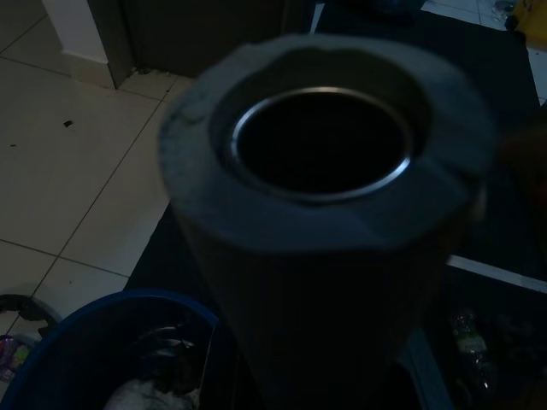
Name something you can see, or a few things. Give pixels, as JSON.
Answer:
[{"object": "tube-ended pole", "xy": [320, 170]}]

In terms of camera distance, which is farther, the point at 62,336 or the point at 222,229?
the point at 62,336

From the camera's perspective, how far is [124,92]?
108.6 centimetres

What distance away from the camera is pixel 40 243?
815 mm

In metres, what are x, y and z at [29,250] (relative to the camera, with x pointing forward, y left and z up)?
(0.804, 0.568, -0.104)

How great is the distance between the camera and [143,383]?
618 mm

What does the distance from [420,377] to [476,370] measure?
2.865ft

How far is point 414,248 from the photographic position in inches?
1.59

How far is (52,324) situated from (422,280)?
852mm

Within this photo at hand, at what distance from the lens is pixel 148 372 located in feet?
2.166

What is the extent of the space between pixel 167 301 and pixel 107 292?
14.21 inches

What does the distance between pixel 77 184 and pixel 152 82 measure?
0.427 m

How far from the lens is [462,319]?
2.670ft

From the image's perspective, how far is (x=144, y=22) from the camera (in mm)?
1005

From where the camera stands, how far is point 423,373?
0.215ft

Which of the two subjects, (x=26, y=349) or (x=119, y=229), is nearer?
(x=26, y=349)

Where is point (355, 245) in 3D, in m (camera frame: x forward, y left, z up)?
(0.039, -0.009, -0.004)

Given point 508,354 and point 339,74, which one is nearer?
point 339,74
